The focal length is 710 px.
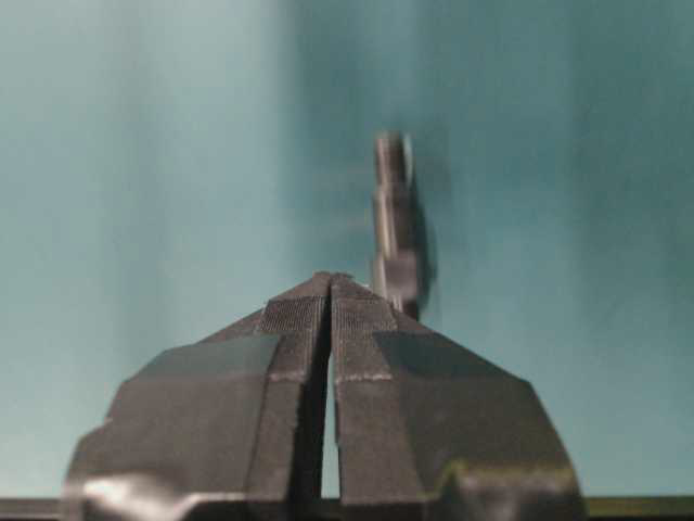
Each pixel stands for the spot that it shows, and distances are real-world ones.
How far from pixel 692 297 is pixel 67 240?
0.221 metres

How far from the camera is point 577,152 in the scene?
0.768 feet

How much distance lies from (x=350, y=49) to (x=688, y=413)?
175 mm

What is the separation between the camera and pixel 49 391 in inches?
10.27

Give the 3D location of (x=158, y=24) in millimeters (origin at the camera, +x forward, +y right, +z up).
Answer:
(235, -61, 82)

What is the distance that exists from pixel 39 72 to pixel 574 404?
0.720 feet

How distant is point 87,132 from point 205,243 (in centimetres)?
5.6

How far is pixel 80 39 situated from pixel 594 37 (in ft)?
0.559

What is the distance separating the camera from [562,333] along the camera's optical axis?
0.248m

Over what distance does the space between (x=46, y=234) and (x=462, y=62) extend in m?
0.158

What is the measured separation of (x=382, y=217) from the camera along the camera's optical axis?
0.778 ft

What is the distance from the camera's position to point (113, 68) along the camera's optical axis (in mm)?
239

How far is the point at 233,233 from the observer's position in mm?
244

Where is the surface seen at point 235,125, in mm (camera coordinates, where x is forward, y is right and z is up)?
(239, -36, 49)

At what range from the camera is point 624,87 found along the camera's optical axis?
0.231m

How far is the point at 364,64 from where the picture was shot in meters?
0.235

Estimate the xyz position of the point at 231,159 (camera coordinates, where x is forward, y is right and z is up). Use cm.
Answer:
(24.1, -3.8, 3.8)

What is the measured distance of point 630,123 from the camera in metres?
0.233
